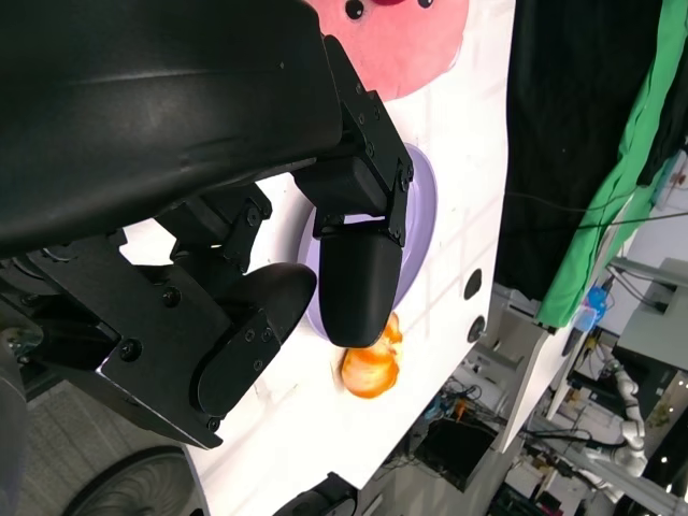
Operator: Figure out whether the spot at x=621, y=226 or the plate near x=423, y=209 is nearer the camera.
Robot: the plate near x=423, y=209
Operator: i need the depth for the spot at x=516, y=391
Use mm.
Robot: 1338 mm
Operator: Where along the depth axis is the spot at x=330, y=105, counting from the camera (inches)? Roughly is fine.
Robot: 4 in
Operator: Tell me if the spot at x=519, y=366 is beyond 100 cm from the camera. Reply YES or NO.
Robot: YES
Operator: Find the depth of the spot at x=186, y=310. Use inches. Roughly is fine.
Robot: 3 in
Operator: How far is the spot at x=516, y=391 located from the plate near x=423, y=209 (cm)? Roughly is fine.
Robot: 109 cm
